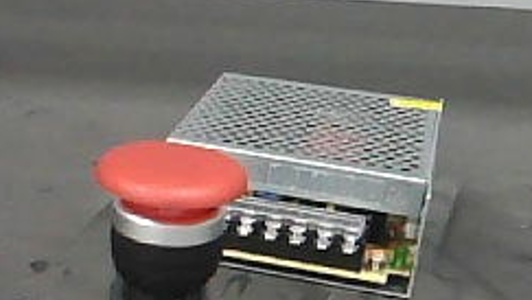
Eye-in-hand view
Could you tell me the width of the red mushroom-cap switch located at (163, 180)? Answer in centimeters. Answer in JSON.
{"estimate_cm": 3.7}
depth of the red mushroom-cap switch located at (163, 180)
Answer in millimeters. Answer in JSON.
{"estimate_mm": 264}
